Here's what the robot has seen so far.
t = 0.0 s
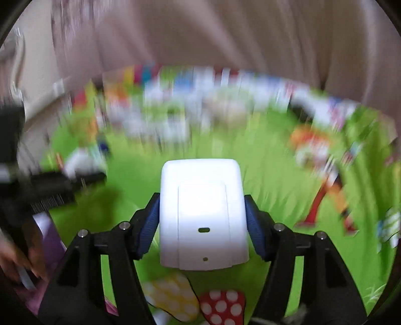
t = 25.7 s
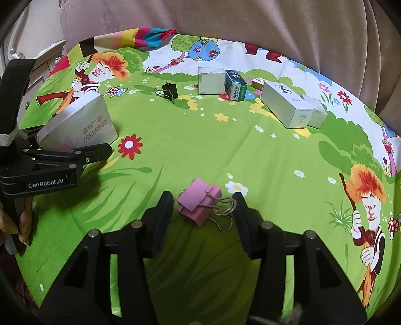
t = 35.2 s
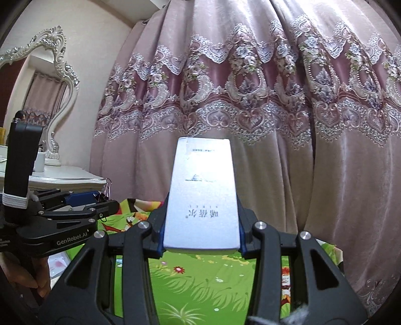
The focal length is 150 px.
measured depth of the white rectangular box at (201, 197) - 89 mm.
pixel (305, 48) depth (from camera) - 421 mm.
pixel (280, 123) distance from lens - 606 mm.
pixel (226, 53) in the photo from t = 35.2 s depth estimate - 665 mm.
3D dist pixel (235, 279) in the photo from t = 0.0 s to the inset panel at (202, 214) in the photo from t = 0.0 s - 117 mm.
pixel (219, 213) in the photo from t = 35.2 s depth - 82 mm.
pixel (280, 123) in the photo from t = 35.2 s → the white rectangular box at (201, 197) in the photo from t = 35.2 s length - 644 mm.
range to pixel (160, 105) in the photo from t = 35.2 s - 811 mm.
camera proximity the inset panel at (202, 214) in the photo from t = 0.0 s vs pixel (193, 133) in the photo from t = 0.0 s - The inset panel at (202, 214) in the photo from t = 0.0 s.
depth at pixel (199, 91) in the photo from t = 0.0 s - 544 mm.
